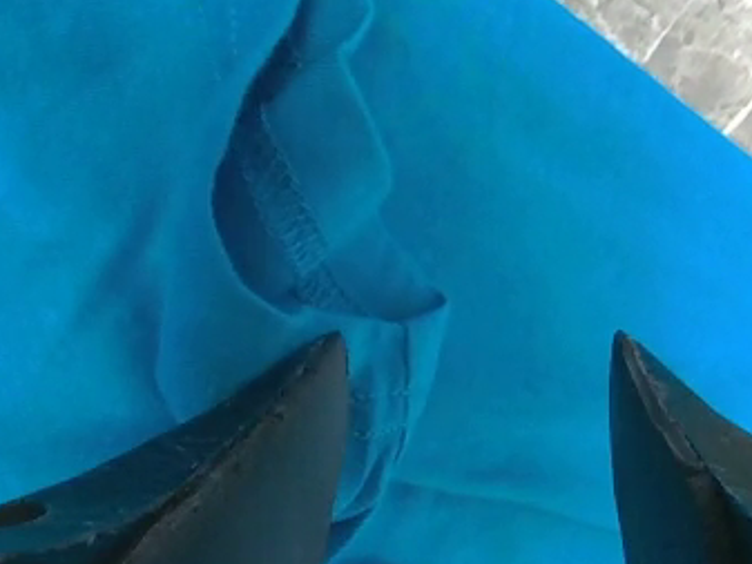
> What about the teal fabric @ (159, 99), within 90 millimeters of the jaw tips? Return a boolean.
true
